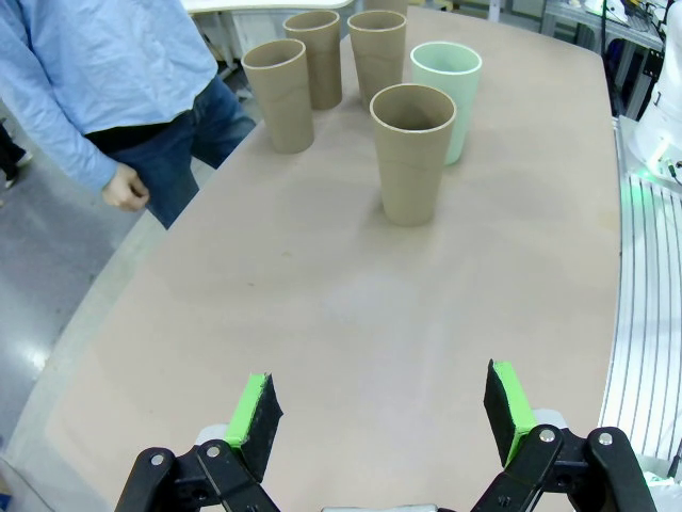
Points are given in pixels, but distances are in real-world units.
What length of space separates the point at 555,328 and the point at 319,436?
28.7 centimetres

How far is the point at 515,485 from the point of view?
0.07m

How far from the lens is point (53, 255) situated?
180.4 centimetres

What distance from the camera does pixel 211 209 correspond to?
541mm

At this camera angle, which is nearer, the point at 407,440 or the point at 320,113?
the point at 407,440

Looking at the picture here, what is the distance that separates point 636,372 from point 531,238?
30.4 cm

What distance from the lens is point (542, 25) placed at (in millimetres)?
1467

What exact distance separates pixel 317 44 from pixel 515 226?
1.288ft

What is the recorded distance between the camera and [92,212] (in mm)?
1942

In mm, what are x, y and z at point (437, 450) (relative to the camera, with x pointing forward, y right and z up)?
(340, 94, -184)

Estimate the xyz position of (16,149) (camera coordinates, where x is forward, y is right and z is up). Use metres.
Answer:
(2.268, -2.668, 0.926)

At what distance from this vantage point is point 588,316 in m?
0.39

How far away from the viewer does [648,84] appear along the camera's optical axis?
1304 mm

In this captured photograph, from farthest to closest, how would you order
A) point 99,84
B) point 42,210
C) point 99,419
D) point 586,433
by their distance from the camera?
point 42,210, point 99,84, point 99,419, point 586,433

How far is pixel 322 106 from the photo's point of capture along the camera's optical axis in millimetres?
640

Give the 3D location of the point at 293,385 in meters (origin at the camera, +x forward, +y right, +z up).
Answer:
(0.392, -0.050, -0.129)

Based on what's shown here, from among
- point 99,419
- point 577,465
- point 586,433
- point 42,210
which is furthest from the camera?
point 42,210

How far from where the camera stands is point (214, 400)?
38.9cm

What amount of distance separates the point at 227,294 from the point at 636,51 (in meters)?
2.51

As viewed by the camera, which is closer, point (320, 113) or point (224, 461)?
point (224, 461)

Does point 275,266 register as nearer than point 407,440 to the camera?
No

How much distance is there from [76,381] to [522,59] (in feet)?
3.30

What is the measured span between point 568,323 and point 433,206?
21.8 cm
